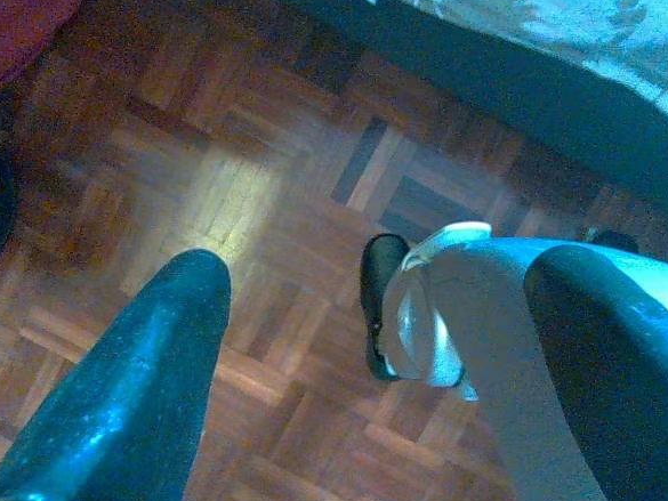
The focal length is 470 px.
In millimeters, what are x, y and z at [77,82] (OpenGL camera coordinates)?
(-342, 224, -623)

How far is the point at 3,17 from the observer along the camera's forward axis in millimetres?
516

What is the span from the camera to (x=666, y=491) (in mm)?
60

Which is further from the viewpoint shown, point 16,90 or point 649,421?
point 16,90

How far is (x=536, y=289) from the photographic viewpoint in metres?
0.100

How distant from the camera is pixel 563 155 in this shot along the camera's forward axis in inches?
23.87

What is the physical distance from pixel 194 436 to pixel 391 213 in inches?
22.15

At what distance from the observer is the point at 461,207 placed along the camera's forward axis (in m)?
0.623

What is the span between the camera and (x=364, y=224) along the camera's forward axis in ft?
2.057

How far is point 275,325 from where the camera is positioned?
643 mm

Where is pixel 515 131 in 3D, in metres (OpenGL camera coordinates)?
(0.243, 0.159, -0.613)

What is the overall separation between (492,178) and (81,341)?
610mm

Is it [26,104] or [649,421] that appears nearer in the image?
[649,421]

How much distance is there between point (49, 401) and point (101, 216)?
0.649m

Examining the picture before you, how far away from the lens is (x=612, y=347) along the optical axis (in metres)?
0.071

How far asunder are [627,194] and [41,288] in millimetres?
816

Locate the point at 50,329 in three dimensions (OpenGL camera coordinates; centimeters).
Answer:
(-39.6, -11.0, -65.4)

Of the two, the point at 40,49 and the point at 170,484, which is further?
the point at 40,49

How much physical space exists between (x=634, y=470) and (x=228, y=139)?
61.4cm

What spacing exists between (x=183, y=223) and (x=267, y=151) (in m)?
0.151

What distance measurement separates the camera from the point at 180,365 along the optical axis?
6.8 cm
